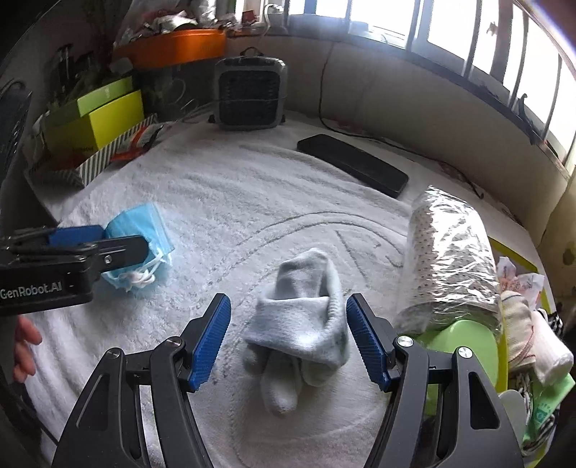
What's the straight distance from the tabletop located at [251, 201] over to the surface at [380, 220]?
The tabletop located at [251, 201] and the surface at [380, 220] are 13.3 cm apart.

